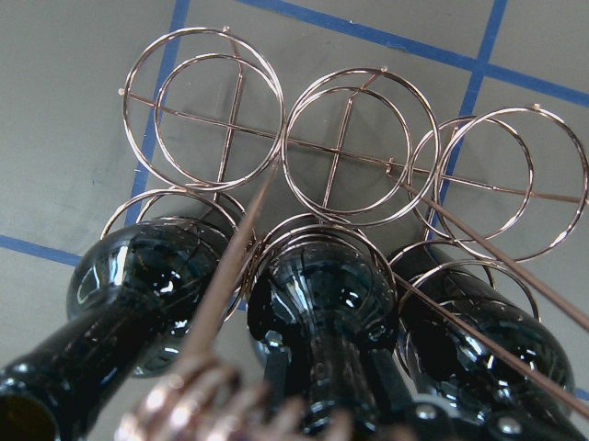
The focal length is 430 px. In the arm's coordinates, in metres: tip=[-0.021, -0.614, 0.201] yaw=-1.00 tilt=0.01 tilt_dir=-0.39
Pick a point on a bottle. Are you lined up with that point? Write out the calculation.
Bottle: pixel (138, 285)
Spot straight below the gripper: (309, 269)
Error right in the picture ~ -0.075 m
Error up in the picture ~ 0.033 m, ignoring height (the point only appears below the landing spot because of the viewpoint)
Picture right, in the arm's axes = (cos(yaw), sin(yaw)) = (cos(-1.00), sin(-1.00)) = (0.540, -0.841)
Picture up, in the arm's axes = (-sin(yaw), cos(yaw)) = (0.841, 0.540)
Move = error right * picture right + error up * picture up = -0.075 * (0.540, -0.841) + 0.033 * (0.841, 0.540) = (-0.013, 0.081) m
New position = tip + move = (-0.021, -0.614) + (-0.013, 0.081) = (-0.034, -0.533) m
Distance to move = sqrt((-0.013)**2 + 0.081**2) = 0.082 m
Lined up (within 0.02 m)? 0.082 >= 0.02, so no
